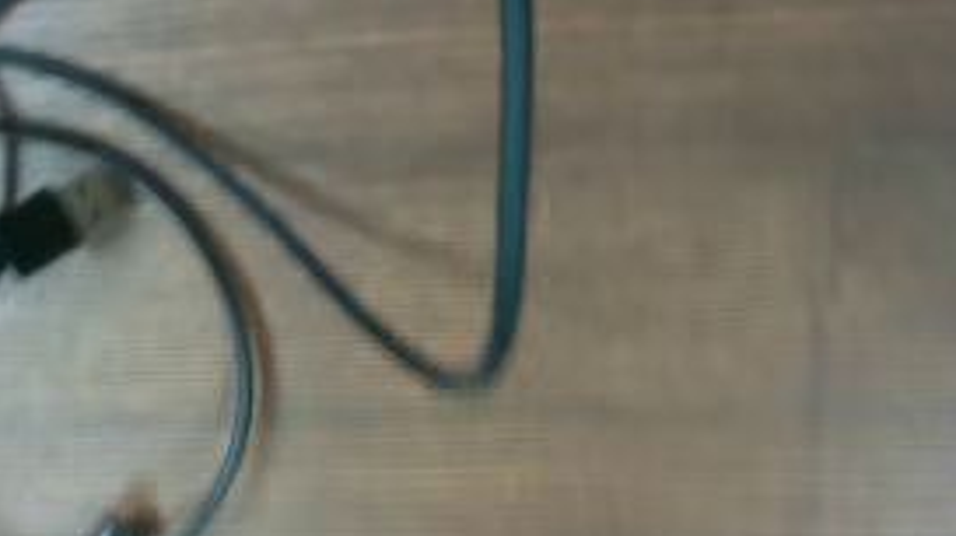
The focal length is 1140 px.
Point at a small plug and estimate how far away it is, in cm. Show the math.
Position in the image: (71, 215)
Endpoints: (6, 248), (129, 183)
Size in pixels = √((129 − 6)² + (248 − 183)²) = 139 px
Physical size ≈ 3.2 cm
Depth = focal length × physical size ÷ size in pixels = 1140 × 3.2 ÷ 139 = 26.2 cm
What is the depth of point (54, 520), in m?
0.28
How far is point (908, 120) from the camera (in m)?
0.22
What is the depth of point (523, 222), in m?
0.24
